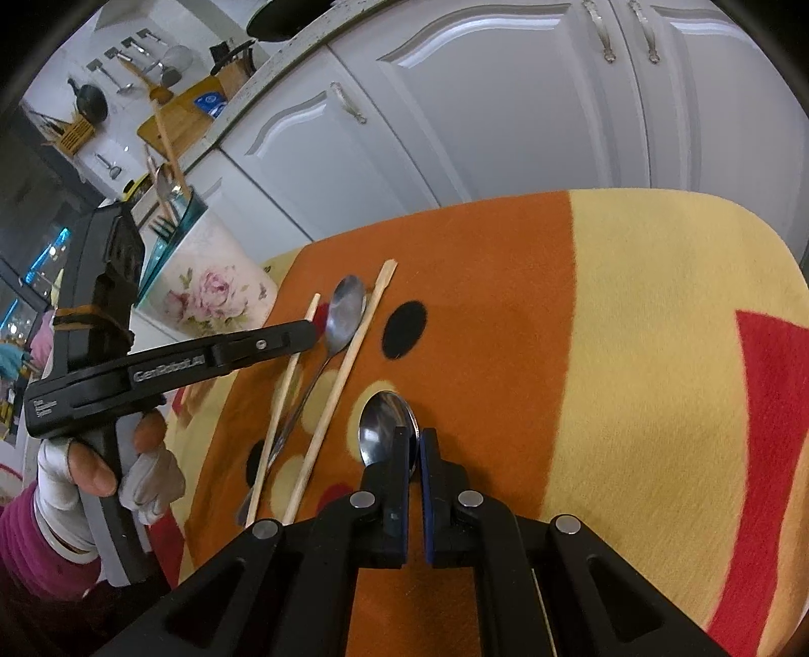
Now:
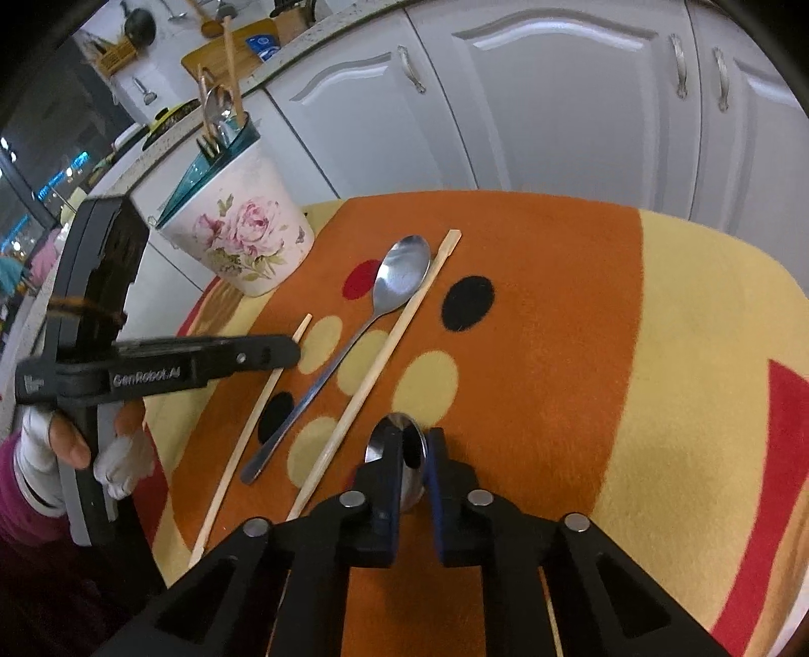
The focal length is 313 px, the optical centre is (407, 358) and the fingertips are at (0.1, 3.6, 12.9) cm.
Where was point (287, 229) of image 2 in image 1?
[248, 288]
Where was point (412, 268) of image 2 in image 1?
[352, 306]
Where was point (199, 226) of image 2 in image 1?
[168, 301]
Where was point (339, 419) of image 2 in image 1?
[305, 457]
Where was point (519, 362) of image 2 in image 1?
[453, 377]
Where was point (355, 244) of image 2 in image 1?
[311, 290]
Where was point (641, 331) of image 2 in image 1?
[576, 319]
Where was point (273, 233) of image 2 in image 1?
[236, 295]
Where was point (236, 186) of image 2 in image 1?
[193, 259]
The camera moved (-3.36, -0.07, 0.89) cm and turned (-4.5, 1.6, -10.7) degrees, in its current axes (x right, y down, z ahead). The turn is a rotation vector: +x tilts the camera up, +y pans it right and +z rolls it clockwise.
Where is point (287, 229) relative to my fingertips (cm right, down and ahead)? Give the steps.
In image 1: (248, 288)
Lens distortion: too large to triangulate
Depth by eye ≈ 22.7 cm
Right of the camera ≈ -9.8 cm
Down from the camera ≈ -10.6 cm
From the fingertips = (right, down, depth) - fingertips = (-9.8, -10.6, 22.7) - (0.1, 3.6, 12.9) = (-9.9, -14.2, 9.8) cm
Is that point where the fingertips would close? no
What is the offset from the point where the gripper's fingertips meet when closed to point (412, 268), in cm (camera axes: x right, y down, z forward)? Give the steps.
In image 1: (352, 306)
Lens distortion: small
With the camera's turn undone = (352, 306) rotated by (4.5, -1.6, 10.7) degrees = (355, 270)
Parallax in x = 355 - 412 = -57 px
Pixels from centre = 355 - 407 = -52 px
Depth = (focal length · move right - pixels from centre · move ahead) / parallax = (313 · (-3.36) - (-52) · 0.89) / (-57) = (-1051.68 - (-46.28)) / (-57) = -1005.4 / (-57) = 17.6 cm
Right of the camera ≈ 0.3 cm
Down from the camera ≈ -5.2 cm
From the fingertips = (right, down, depth) - fingertips = (0.3, -5.2, 17.6) - (0.1, 3.6, 12.9) = (0.2, -8.8, 4.7) cm
Is that point where the fingertips would close? no
